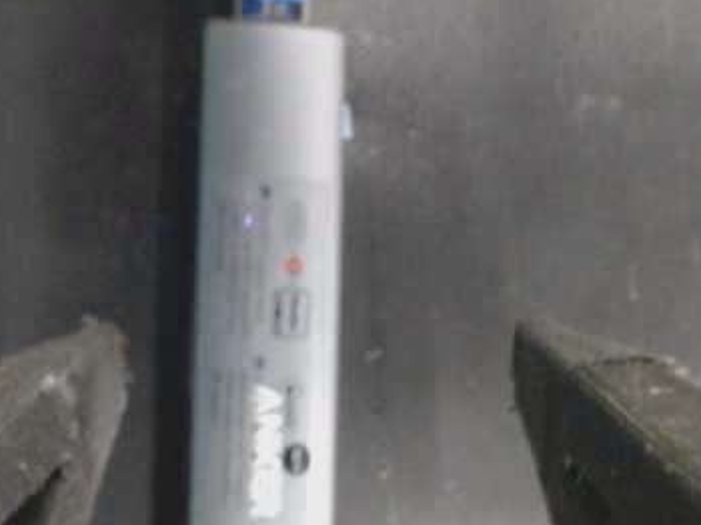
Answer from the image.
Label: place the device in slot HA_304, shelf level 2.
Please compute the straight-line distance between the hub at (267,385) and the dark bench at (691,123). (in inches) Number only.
3.1
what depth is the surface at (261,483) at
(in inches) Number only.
7.0
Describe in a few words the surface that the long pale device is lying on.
A dark grey, scuffed surface
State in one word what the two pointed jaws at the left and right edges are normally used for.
Grasping
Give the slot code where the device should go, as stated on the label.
Slot HA_304
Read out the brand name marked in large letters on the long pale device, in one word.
Anker
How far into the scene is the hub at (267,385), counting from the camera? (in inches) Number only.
7.1
